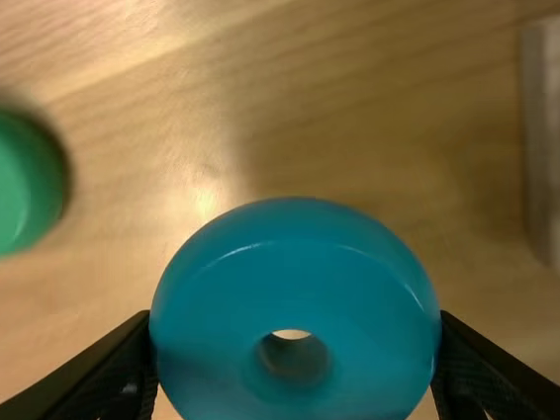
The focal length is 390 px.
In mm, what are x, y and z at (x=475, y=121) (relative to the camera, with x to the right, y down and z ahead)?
(70, -32, 136)

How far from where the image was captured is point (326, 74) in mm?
134

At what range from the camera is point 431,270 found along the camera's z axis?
0.154 meters

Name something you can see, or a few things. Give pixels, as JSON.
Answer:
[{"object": "light blue ring", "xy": [215, 332]}, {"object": "dark green ring", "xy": [13, 189]}]

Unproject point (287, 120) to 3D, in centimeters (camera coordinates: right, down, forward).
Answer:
(0.3, -3.3, 13.9)

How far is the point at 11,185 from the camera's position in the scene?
131 mm

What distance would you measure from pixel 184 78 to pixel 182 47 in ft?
0.034

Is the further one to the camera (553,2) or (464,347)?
(553,2)

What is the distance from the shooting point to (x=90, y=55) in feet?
0.446

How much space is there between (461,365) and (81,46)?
0.149m

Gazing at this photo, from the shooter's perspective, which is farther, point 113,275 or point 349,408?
point 113,275

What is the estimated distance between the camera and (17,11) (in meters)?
0.133

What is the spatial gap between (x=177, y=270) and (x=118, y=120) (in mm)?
86

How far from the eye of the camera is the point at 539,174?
0.130m

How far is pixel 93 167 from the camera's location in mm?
148

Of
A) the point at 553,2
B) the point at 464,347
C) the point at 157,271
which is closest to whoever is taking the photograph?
the point at 464,347

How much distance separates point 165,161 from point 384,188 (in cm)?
8.3

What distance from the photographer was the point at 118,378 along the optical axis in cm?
6.6
